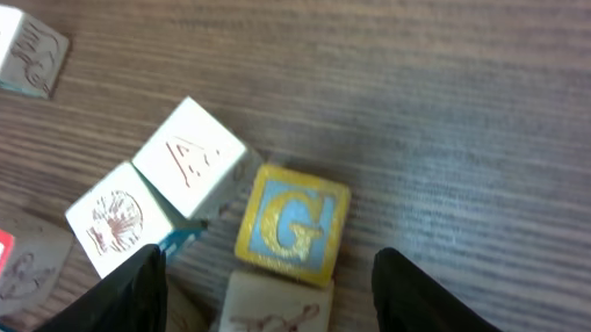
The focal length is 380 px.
How far am I from the small cube seen at 298,203, measured at the fingertips? 2.5 cm.
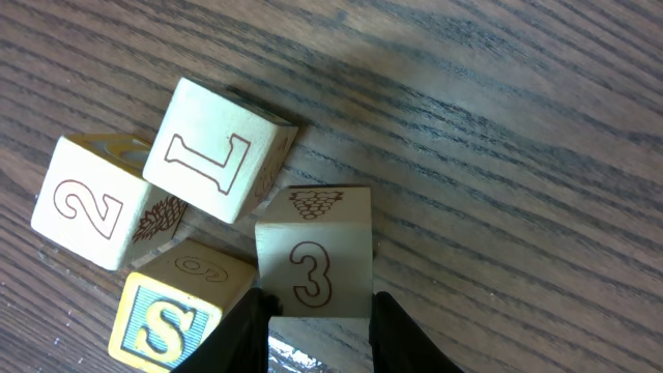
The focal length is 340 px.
How far am I from the white cube seen at 314,234, measured at the fingertips? 2.6 cm.
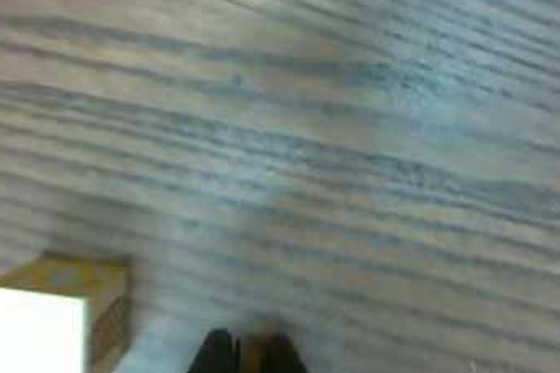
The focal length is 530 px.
How far am I from the yellow-faced cube seen at 49,306, measured at the fingertips? 6.9 cm.
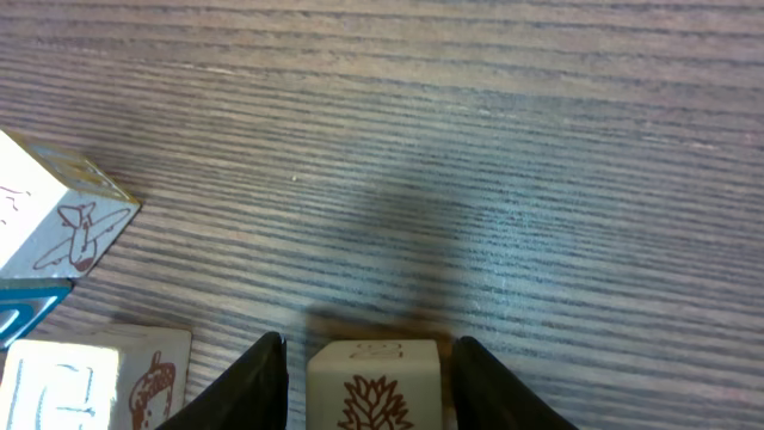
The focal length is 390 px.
How far am I from the small cube seen at 373,376, measured at the fingertips? 1.1 cm.
